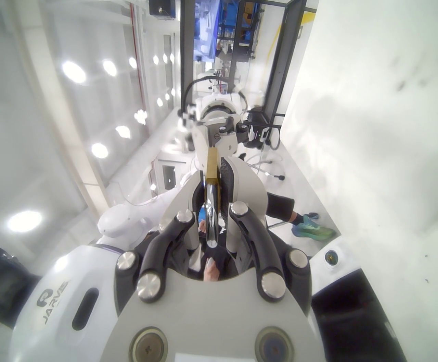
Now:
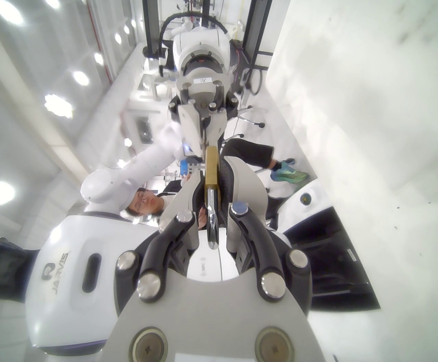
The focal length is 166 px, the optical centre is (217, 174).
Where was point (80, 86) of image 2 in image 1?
[122, 137]
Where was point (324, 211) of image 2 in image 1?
[353, 274]
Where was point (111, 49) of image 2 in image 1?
[153, 110]
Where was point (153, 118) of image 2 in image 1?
[179, 168]
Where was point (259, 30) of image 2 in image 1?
[276, 96]
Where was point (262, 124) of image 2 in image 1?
[282, 177]
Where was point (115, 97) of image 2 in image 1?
[149, 148]
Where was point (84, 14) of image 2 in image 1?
[135, 82]
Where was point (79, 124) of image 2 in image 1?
[114, 167]
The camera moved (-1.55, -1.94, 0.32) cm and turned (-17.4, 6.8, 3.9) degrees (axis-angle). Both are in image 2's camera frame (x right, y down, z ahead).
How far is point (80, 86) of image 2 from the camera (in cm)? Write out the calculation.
In image 1: (122, 137)
Lens distortion: too large to triangulate
Estimated depth ≈ 319.5 cm
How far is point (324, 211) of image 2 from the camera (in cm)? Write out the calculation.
In image 1: (353, 274)
Lens distortion: too large to triangulate
Estimated depth ≈ 57.6 cm
